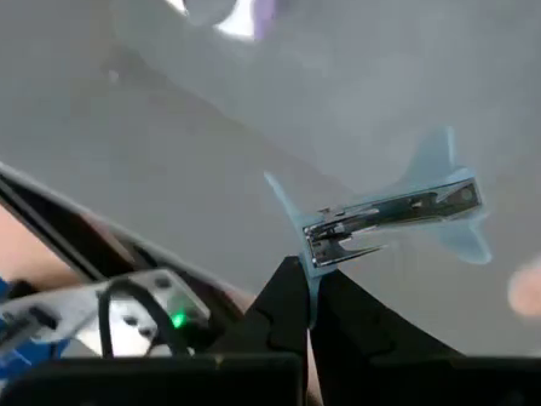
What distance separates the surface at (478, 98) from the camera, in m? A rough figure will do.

0.16 m

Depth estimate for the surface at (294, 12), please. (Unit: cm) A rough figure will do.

15 cm

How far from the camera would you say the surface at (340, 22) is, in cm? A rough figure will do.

15 cm

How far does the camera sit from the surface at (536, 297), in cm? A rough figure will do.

23 cm

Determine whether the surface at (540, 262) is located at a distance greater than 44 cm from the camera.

no

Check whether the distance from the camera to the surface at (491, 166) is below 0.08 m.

no

